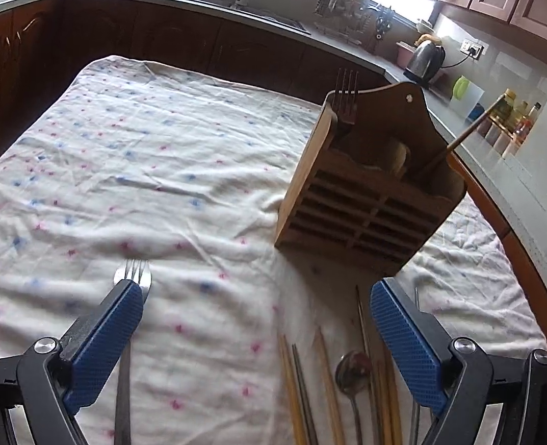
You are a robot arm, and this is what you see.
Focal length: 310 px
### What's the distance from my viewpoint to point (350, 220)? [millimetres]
That's 283 mm.

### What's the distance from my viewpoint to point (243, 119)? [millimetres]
That's 471 mm.

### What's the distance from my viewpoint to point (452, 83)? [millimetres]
That's 1412 mm.

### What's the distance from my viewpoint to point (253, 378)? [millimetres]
That's 208 mm.

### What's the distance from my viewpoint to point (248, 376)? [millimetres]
That's 207 mm.

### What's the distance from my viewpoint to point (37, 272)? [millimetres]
That's 192 mm.

